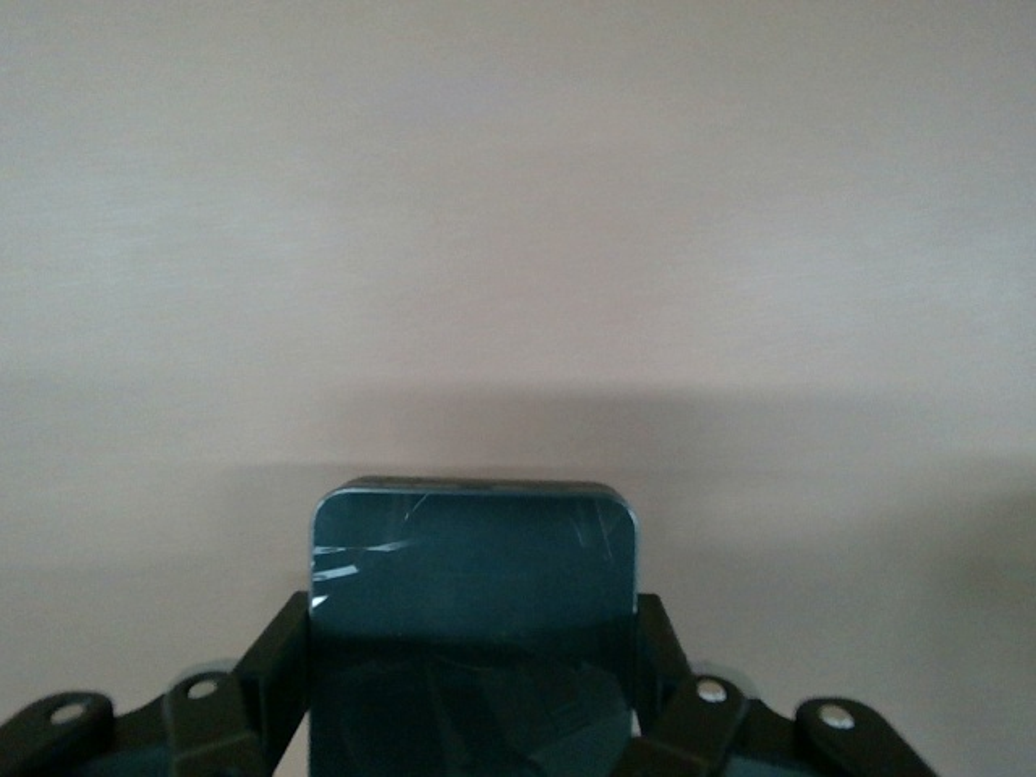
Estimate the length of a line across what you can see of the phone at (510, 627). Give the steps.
Physical size ≈ 7.1 cm
Endpoints: (311, 627), (632, 627)
Size in pixels = 632 - 311 = 321 px
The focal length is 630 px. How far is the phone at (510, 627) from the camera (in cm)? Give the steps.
Depth = focal length · physical size / size in pixels = 630 · 7.1 / 321 = 13.9 cm
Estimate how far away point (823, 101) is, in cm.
21.4
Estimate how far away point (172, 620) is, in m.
0.205
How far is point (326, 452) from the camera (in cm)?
20.6
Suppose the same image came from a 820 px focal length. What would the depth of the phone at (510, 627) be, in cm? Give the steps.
Depth = focal length · physical size / size in pixels = 820 · 7.1 / 321 = 18.1 cm
